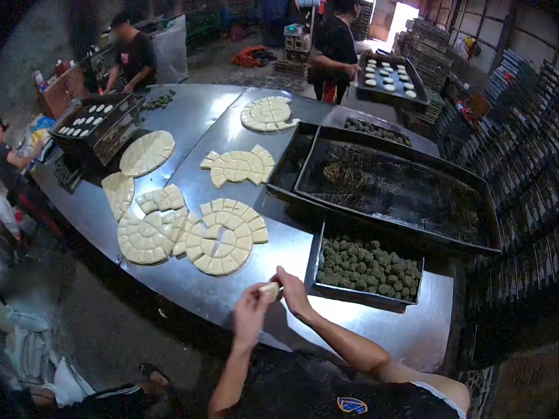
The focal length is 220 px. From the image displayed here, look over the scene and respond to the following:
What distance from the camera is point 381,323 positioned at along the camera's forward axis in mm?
527

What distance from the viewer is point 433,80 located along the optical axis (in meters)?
2.17

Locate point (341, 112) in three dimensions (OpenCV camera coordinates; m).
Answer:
(0.341, -0.542, 1.080)

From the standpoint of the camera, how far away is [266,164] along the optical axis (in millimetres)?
835

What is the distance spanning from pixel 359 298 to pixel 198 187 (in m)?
0.68

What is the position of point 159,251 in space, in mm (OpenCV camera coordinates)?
(-406, 138, 632)

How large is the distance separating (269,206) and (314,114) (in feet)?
2.07

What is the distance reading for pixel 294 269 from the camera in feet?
2.09

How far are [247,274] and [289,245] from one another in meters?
0.16

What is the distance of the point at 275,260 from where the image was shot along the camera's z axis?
65.2 cm

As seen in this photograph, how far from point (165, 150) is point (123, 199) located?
31.8cm

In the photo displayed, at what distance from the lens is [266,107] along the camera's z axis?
3.467ft

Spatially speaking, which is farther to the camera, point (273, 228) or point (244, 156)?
point (244, 156)

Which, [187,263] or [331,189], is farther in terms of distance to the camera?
[331,189]

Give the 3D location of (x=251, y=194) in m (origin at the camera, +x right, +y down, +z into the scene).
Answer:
(-0.100, -0.054, 0.767)

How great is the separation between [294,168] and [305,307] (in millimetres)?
452

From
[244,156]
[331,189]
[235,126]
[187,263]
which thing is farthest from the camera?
[235,126]

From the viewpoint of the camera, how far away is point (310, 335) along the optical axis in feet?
1.76

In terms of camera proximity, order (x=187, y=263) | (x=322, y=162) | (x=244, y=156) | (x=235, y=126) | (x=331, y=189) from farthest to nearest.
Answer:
(x=235, y=126) > (x=244, y=156) > (x=322, y=162) > (x=331, y=189) > (x=187, y=263)

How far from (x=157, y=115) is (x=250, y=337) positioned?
4.318 ft

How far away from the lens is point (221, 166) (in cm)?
82.1

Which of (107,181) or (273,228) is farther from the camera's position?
(107,181)

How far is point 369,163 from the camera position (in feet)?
2.49
